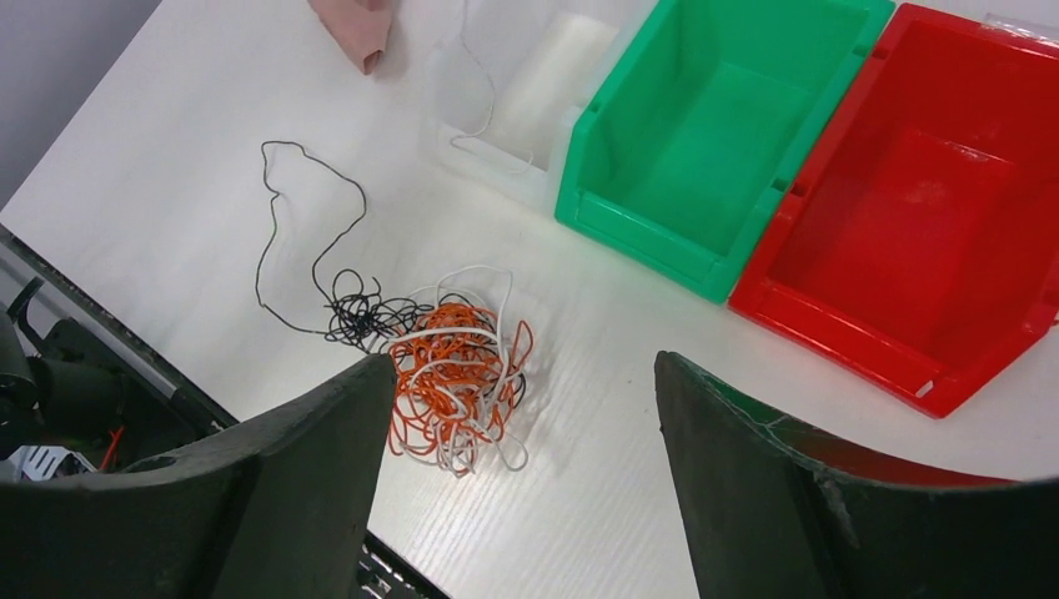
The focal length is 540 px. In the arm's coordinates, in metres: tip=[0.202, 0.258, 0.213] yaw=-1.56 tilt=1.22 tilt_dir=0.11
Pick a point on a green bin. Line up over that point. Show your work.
Green bin: at (711, 106)
Where the gripper would land: (608, 427)
Offset right in the picture ≈ 0.083 m
Offset up in the picture ≈ 0.220 m
Picture right, in the arm's axes = (cos(yaw), sin(yaw)) = (cos(-1.56), sin(-1.56)) = (0.011, -1.000)
Picture up, in the arm's axes = (-sin(yaw), cos(yaw)) = (1.000, 0.011)
Move = offset right * picture right + offset up * picture up = 0.083 * (0.011, -1.000) + 0.220 * (1.000, 0.011) = (0.221, -0.081) m
New position = tip + move = (0.202, 0.258) + (0.221, -0.081) = (0.423, 0.177) m
Distance to move = sqrt(0.221^2 + (-0.081)^2) = 0.235 m
Already lined up (within 0.02 m)? 0.235 >= 0.02, so no
